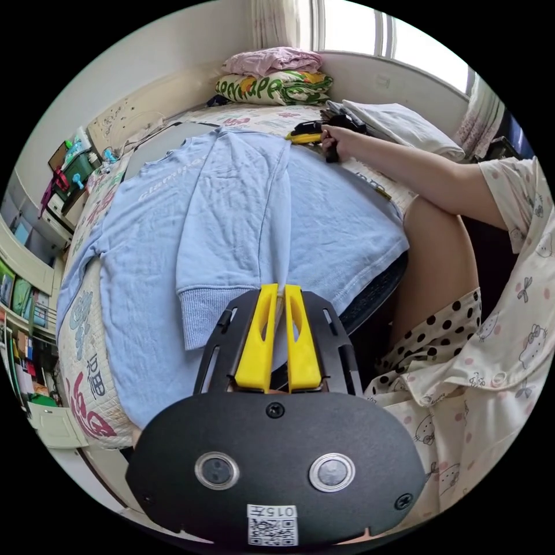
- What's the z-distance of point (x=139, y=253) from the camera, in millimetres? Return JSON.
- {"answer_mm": 301}
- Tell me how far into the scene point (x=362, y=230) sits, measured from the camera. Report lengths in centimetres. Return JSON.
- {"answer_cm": 28.9}
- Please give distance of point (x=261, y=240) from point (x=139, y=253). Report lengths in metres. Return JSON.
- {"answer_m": 0.304}
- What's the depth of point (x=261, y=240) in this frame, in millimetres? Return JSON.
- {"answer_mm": 289}
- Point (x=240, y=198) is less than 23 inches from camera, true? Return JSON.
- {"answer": true}
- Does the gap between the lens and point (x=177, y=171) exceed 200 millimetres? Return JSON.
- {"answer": true}
